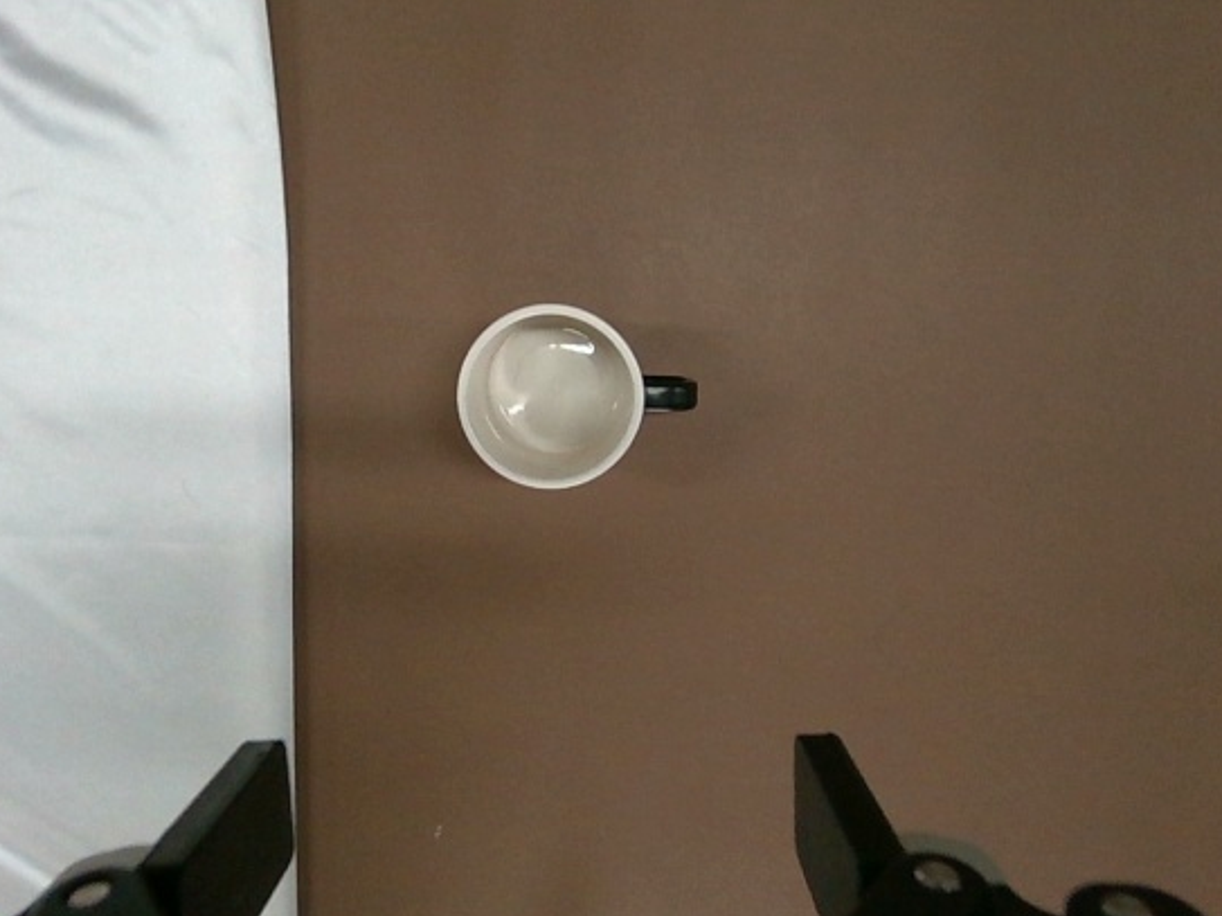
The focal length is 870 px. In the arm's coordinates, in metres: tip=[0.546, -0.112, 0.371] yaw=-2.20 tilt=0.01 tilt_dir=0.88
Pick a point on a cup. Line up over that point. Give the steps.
Cup: pixel (554, 394)
Going straight down, the gripper lands at: (582, 487)
Offset right in the image ≈ -0.018 m
Offset up in the image ≈ 0.041 m
Image right, in the arm's axes = (cos(yaw), sin(yaw)) = (cos(-2.20), sin(-2.20)) = (-0.589, -0.808)
Image up, in the arm's axes = (-sin(yaw), cos(yaw)) = (0.808, -0.589)
Move = offset right × image right + offset up × image up = -0.018 × (-0.589, -0.808) + 0.041 × (0.808, -0.589) = (0.044, -0.010) m
Target = tip + move = (0.546, -0.112) + (0.044, -0.010) = (0.590, -0.122) m
Distance to move = √(0.044² + (-0.010)²) = 0.045 m
Lined up before the move (within 0.02 m)? 0.045 ≥ 0.02, so no
